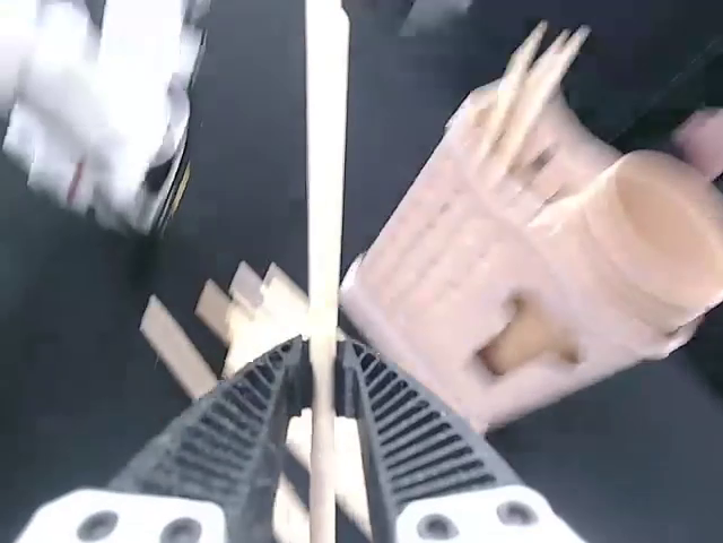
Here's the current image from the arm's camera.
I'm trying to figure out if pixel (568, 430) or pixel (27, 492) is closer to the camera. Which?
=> pixel (27, 492)
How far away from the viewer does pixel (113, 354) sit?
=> 282 mm
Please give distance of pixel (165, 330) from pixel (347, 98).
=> 254 mm
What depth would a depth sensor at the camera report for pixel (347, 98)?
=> 443 mm
